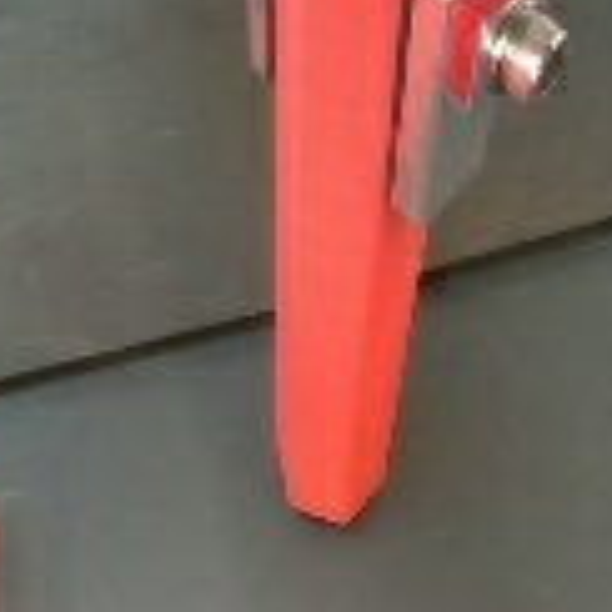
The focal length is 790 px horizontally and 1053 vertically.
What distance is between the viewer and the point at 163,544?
238 millimetres

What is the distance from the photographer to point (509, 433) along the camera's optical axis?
25.2 cm

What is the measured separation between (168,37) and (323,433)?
0.354 feet

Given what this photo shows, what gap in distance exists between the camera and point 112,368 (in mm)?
266

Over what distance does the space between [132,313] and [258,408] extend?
0.047 metres

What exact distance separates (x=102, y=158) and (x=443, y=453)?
0.423 ft

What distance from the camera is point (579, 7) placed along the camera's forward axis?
0.264 m

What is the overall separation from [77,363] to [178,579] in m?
0.069

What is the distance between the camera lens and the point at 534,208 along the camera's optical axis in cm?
27.6

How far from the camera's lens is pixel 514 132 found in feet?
0.885

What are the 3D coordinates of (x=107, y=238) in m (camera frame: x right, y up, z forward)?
(-0.064, 0.017, 0.253)

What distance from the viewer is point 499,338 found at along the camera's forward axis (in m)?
0.269

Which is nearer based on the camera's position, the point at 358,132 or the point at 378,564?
the point at 358,132

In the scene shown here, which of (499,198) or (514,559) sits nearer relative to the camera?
(514,559)

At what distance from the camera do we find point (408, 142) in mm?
147

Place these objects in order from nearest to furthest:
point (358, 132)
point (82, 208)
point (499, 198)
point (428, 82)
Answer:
point (428, 82) → point (358, 132) → point (82, 208) → point (499, 198)

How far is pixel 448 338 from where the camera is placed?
269 millimetres

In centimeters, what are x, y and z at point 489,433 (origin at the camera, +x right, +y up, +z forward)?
(5.9, -3.1, 25.2)

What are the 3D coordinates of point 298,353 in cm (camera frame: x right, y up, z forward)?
(-0.2, -0.9, 19.8)

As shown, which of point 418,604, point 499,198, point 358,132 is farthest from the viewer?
point 499,198

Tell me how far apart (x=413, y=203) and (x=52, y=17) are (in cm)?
14.2

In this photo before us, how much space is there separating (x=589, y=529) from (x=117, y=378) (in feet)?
0.504
